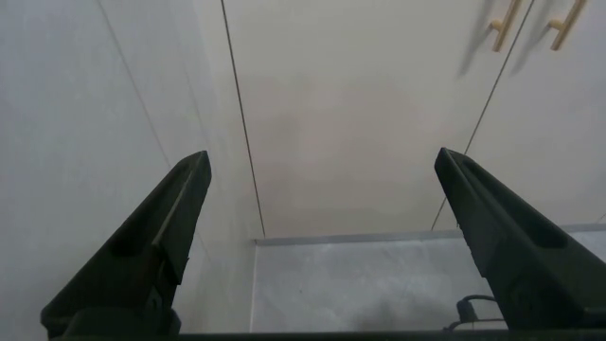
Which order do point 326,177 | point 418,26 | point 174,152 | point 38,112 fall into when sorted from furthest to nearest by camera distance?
point 326,177, point 418,26, point 174,152, point 38,112

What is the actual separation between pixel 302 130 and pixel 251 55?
5.62 inches

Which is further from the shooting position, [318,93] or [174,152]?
[318,93]

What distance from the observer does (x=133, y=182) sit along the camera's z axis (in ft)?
0.70

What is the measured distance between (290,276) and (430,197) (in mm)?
369

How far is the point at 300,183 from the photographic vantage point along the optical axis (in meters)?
0.58

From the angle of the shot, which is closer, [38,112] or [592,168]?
[38,112]

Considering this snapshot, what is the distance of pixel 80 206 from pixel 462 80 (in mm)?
483

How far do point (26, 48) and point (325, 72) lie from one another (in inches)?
13.66

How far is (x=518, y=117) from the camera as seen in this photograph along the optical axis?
1.647ft

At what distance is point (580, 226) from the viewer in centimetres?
72.7

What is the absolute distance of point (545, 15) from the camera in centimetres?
39.2

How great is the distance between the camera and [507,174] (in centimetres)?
59.6

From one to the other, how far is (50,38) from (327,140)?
40.6 cm

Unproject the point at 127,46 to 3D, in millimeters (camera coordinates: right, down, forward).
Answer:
(-120, -88, 209)

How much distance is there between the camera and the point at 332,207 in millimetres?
643

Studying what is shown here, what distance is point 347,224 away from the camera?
2.260 feet

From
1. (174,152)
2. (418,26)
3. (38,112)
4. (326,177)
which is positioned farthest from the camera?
(326,177)

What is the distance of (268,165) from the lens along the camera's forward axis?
0.55m

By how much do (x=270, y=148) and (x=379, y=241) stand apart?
429 mm

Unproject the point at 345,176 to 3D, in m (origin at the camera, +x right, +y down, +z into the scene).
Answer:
(0.080, 0.004, 0.577)

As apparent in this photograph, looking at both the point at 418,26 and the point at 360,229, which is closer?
the point at 418,26

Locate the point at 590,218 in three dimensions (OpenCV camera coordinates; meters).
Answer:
(0.667, 0.101, 0.704)
